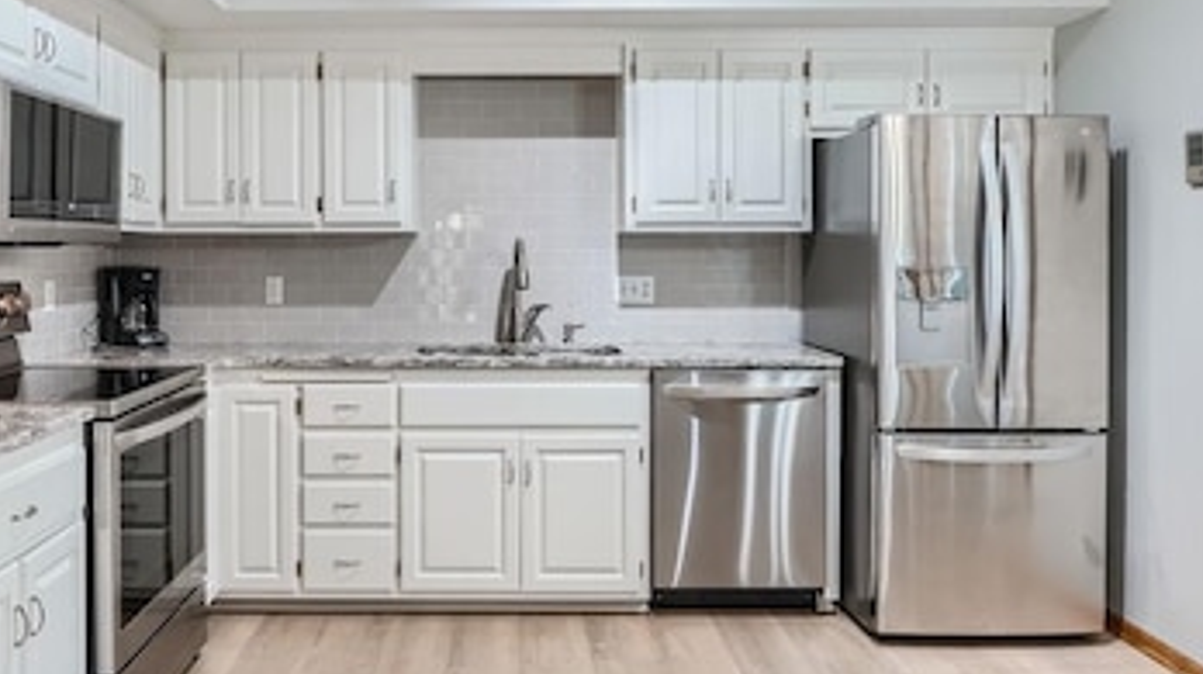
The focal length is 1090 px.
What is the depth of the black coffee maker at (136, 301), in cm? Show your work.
Endpoints: (132, 265), (133, 348)
True span ≈ 31.9 cm
Span in pixels = √((133 − 132)² + (348 − 265)²) = 83 px
Depth = focal length × true span ÷ span in pixels = 1090 × 31.9 ÷ 83 = 418.9 cm
